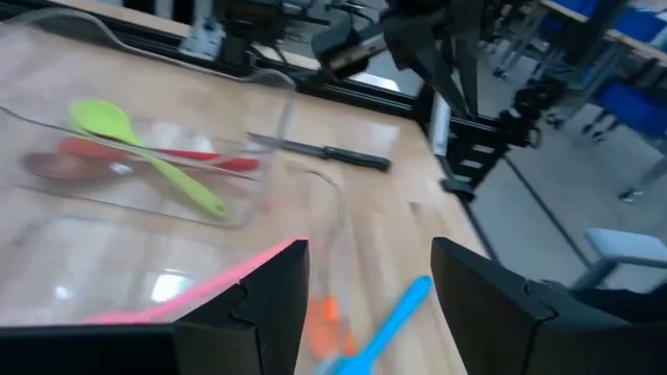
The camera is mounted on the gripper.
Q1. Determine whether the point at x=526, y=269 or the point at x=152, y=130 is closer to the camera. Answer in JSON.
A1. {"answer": "point at x=152, y=130"}

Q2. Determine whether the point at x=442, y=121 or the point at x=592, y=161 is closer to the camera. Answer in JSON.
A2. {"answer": "point at x=442, y=121"}

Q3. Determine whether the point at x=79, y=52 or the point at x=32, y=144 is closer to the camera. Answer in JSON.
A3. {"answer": "point at x=32, y=144"}

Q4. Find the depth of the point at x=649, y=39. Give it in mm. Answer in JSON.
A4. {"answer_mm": 3067}

